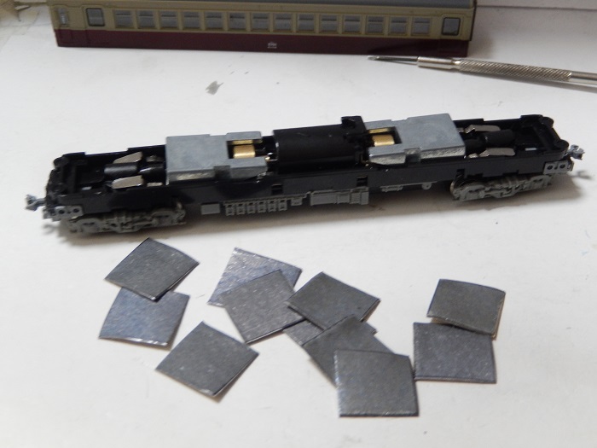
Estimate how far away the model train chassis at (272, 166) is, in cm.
20.6
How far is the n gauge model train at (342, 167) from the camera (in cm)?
20.6
